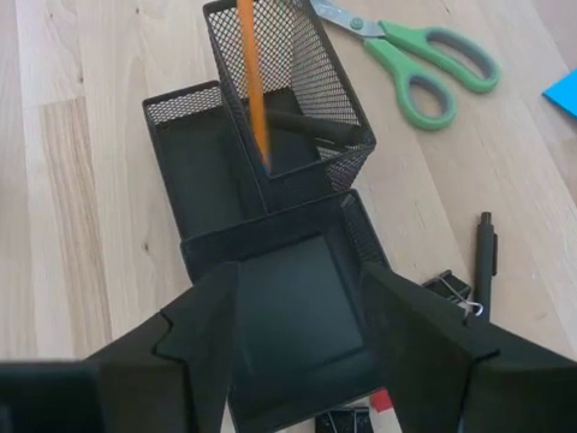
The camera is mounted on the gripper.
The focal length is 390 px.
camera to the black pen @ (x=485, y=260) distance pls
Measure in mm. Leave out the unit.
262

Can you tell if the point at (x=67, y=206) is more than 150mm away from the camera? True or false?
True

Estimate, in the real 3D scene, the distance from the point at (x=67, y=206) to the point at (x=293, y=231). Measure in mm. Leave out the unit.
159

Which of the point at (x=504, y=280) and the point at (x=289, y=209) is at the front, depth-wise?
point at (x=289, y=209)

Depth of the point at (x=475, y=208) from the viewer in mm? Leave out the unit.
279

